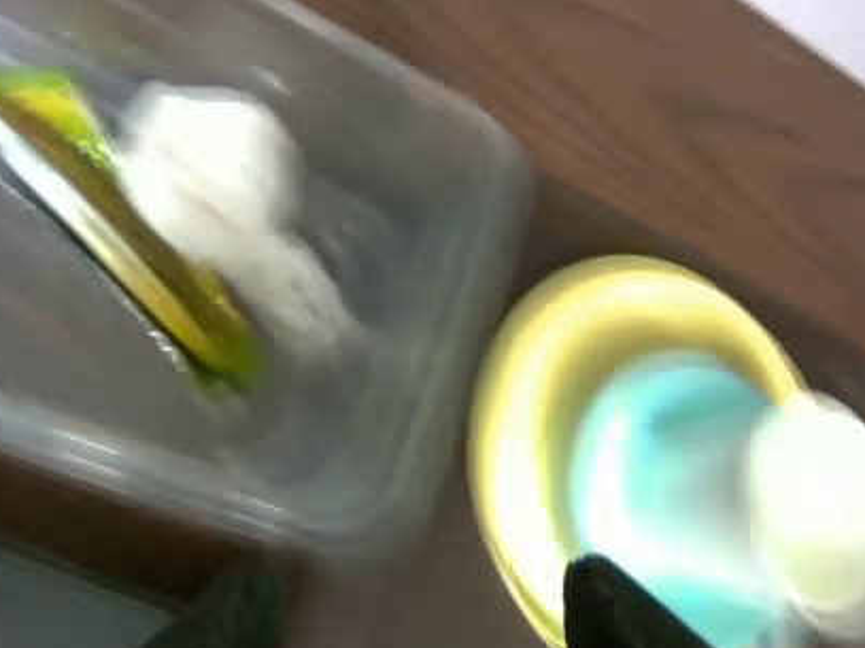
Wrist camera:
Input: Suppose the lens faces south horizontally: is the white cup more to the west or east of the image centre?
Output: West.
Input: If the arm jogs its gripper a bit to the left in the camera image, does that move it toward or away from the yellow-green wrapper?
Output: Toward.
Input: If I poke the yellow-green wrapper on its right side, will it slide toward the centre of the photo?
Output: No.
Input: If the arm on the image's right takes whichever of the two is further right, which does it take, the white tissue wad or the white cup?
Output: The white cup.
Input: To keep clear of the white tissue wad, should the operator jog the gripper to the left or right, as seen in the camera image?
Output: Right.
Input: After a quarter turn clockwise of the image, which of the yellow-green wrapper or the white cup lies closer to the left edge?
Output: The white cup.
